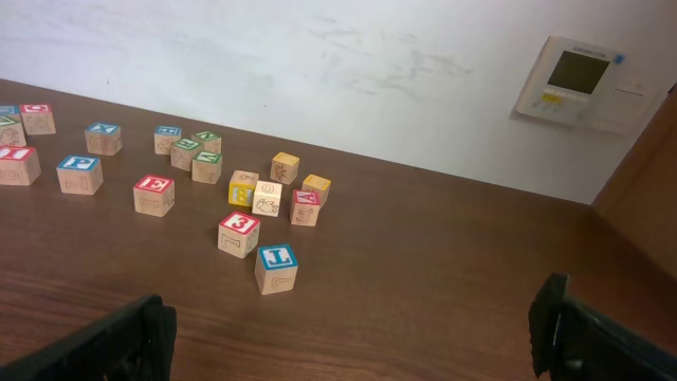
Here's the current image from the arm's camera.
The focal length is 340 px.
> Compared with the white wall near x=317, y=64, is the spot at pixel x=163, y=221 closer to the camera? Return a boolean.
true
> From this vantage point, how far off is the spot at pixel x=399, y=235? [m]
0.438 m
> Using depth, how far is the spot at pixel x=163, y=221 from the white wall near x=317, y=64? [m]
0.341 m
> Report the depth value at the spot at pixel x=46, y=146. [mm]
428 mm
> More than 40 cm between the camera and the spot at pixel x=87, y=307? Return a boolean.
false
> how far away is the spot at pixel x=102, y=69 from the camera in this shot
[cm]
55.8 cm
